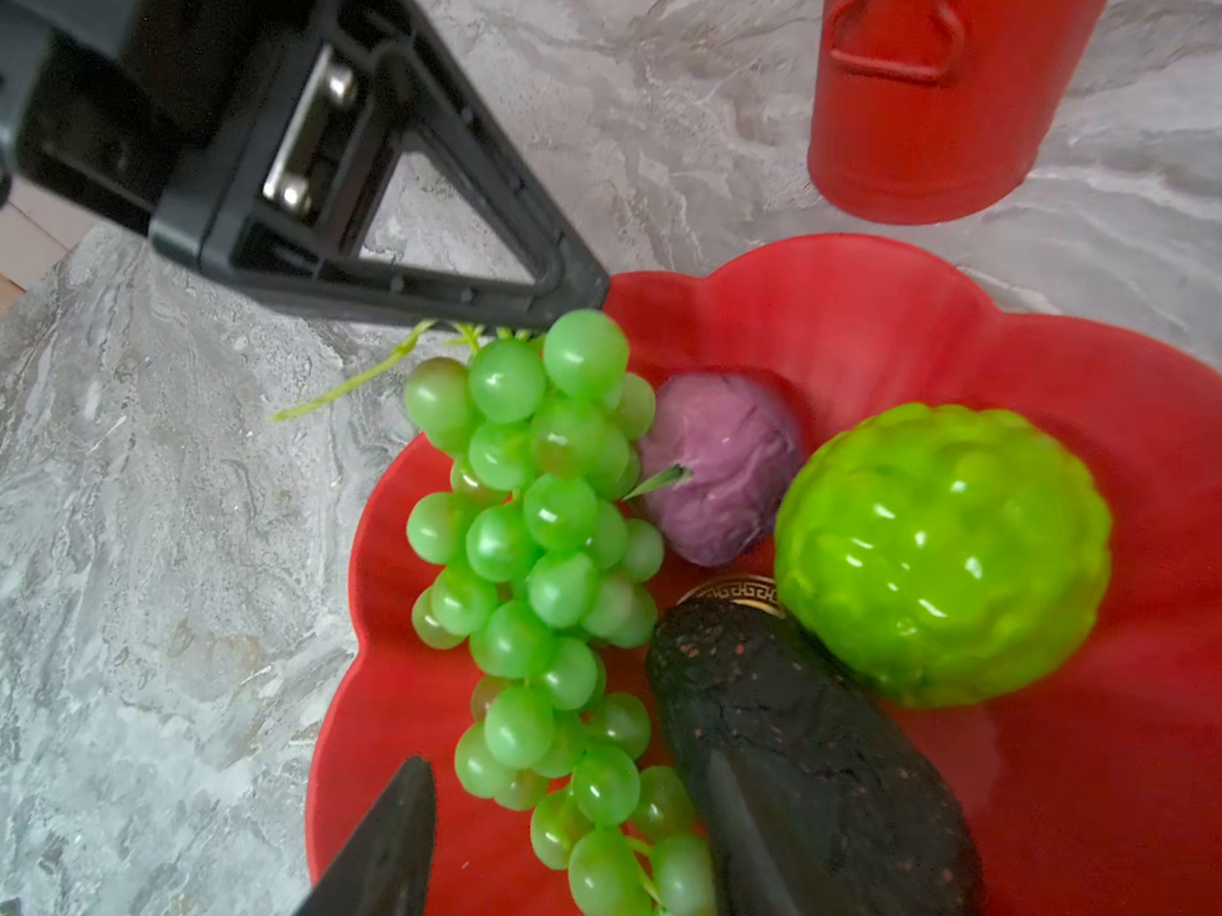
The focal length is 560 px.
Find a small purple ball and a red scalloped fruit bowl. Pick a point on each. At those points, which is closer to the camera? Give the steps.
Small purple ball: at (728, 431), depth ≈ 16.0 cm
Red scalloped fruit bowl: at (1178, 789), depth ≈ 12.7 cm
Depths: 12.7 < 16.0
Answer: red scalloped fruit bowl
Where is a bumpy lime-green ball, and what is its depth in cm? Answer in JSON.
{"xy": [945, 515], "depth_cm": 12.0}
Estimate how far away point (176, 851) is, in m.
0.215
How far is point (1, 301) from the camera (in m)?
0.495
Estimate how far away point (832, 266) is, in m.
0.186
